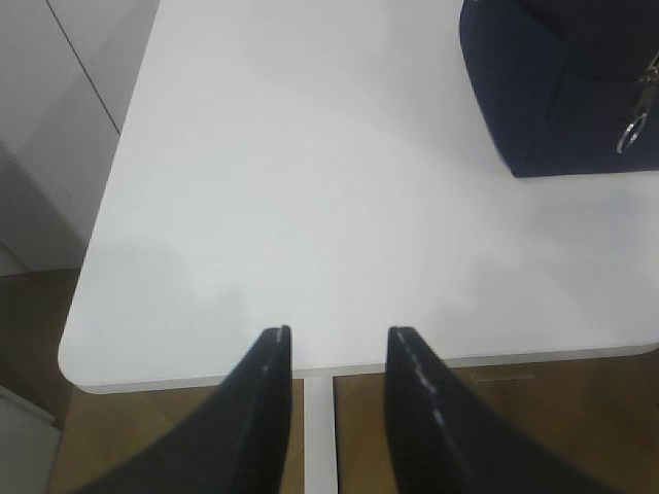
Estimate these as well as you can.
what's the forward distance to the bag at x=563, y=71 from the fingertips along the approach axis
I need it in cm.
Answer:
24.8 cm
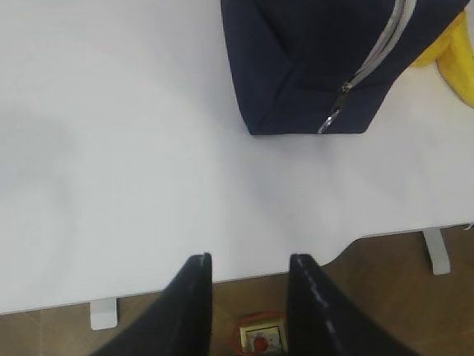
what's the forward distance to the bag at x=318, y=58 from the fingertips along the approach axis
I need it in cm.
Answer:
23.6 cm
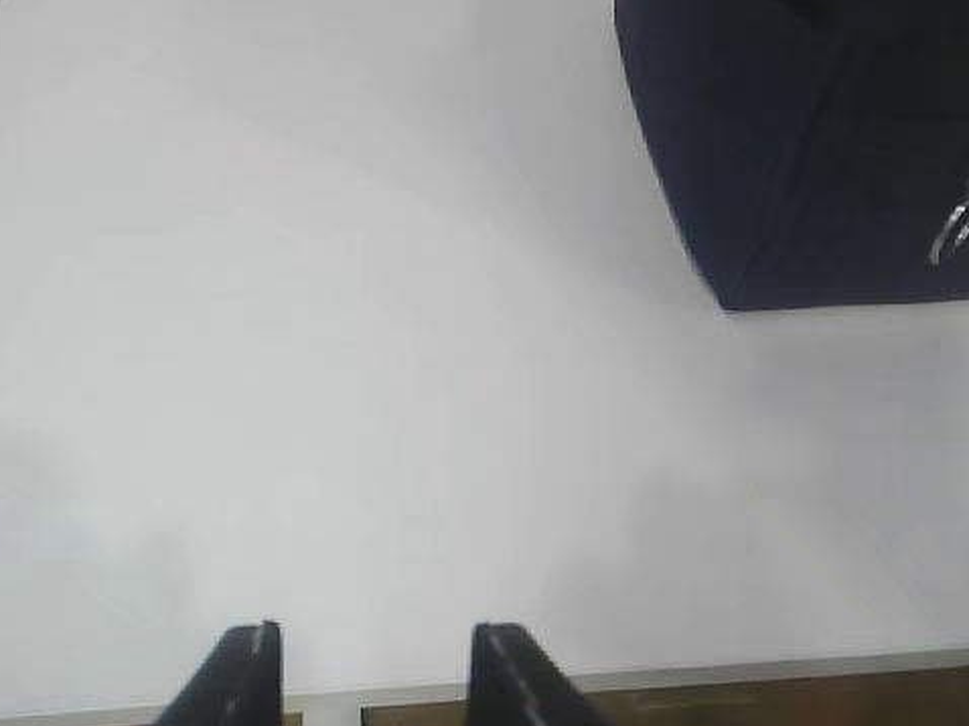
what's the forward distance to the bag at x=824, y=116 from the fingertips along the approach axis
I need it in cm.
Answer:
24.7 cm
